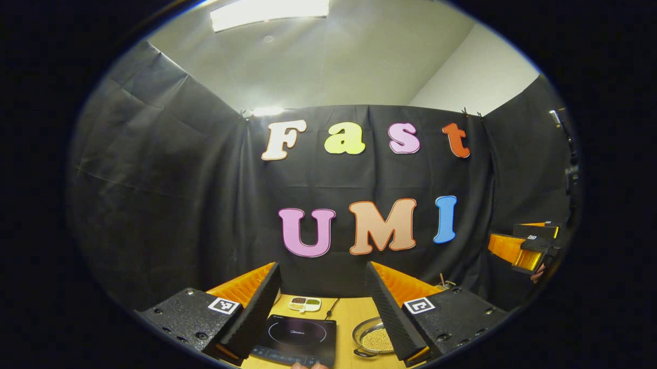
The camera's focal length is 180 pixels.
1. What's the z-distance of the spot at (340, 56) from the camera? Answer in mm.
1303 millimeters
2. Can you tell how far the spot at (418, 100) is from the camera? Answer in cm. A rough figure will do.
174 centimeters
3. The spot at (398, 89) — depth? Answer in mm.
1768 millimeters
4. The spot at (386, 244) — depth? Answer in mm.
753 millimeters
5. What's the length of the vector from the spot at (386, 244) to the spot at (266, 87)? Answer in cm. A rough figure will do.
224 centimeters
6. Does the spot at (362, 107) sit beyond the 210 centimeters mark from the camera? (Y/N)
N
